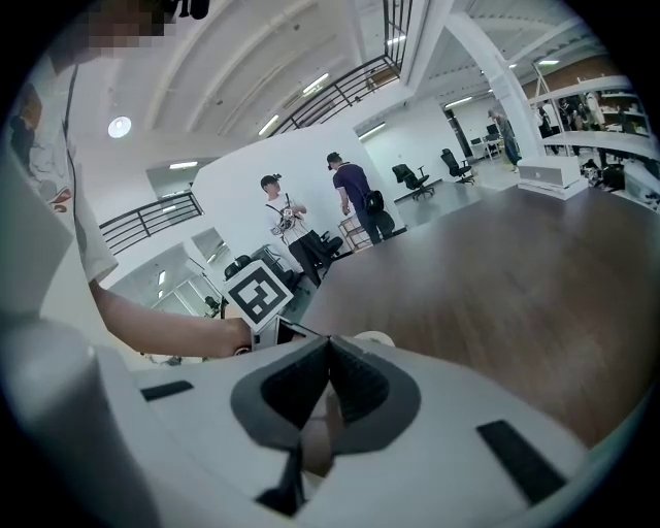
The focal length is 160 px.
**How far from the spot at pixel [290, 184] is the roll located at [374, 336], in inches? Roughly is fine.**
117 inches.

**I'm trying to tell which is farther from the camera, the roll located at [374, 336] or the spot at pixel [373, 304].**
The spot at pixel [373, 304].

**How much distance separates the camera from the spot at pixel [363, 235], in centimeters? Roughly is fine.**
274 centimeters.

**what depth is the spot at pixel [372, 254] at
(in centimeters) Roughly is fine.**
69 centimeters.

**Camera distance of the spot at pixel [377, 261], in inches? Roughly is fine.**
24 inches.

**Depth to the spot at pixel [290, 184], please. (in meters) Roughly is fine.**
2.66 meters.

